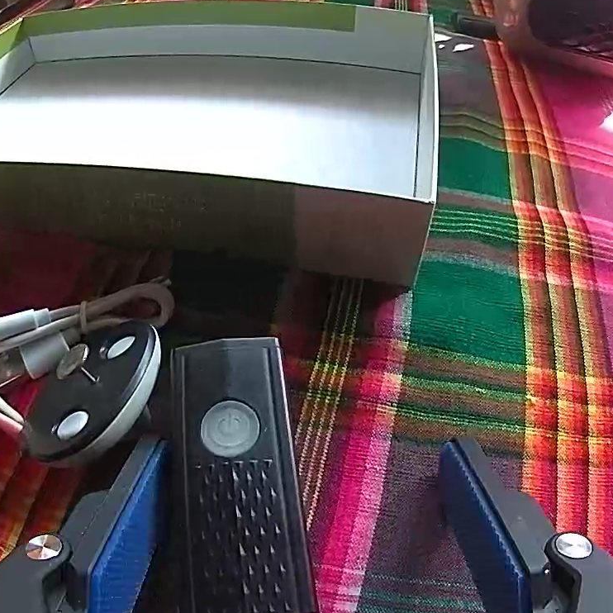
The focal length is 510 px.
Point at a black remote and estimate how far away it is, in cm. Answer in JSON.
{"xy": [243, 482], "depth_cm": 9.9}
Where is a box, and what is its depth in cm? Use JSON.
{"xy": [175, 210], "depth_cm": 14.6}
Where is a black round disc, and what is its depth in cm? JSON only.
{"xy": [97, 396], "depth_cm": 11.1}
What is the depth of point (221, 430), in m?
0.106
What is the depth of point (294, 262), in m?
0.155
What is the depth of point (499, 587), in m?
0.074
